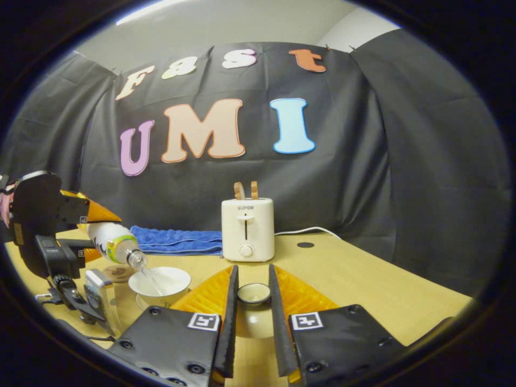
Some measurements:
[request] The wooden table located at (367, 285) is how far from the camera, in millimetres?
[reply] about 246 millimetres
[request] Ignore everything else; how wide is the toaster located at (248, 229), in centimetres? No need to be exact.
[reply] about 13 centimetres
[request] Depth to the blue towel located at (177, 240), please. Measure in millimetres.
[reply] about 516 millimetres
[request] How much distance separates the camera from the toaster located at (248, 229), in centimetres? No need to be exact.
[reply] about 42 centimetres
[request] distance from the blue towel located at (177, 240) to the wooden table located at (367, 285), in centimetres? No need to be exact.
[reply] about 56 centimetres
